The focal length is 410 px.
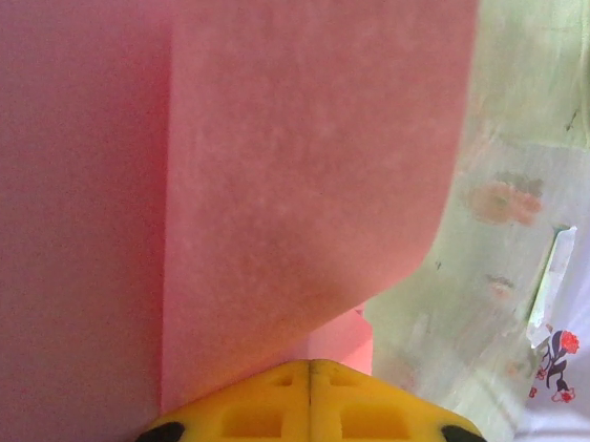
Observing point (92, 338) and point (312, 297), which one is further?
point (312, 297)

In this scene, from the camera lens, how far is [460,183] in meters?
0.14

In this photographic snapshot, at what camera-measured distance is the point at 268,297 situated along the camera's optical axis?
7.4 centimetres

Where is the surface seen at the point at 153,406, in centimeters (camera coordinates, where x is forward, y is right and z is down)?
(6.6, -2.3, 3.0)

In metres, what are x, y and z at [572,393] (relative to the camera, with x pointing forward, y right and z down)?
(0.573, 0.399, 0.247)

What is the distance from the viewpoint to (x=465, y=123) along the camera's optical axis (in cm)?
12.7

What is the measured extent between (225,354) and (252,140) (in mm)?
37

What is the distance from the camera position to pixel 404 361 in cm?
14.6

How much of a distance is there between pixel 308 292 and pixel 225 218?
2.5cm

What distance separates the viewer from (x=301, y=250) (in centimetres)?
7.5

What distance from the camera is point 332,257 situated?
80 millimetres

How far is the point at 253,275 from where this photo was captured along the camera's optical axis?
0.231 ft

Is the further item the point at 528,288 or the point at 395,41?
the point at 528,288

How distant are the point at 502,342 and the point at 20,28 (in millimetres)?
316

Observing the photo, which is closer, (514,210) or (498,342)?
(514,210)

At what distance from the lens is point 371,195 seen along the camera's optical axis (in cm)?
8.0

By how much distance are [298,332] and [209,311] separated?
2.2cm
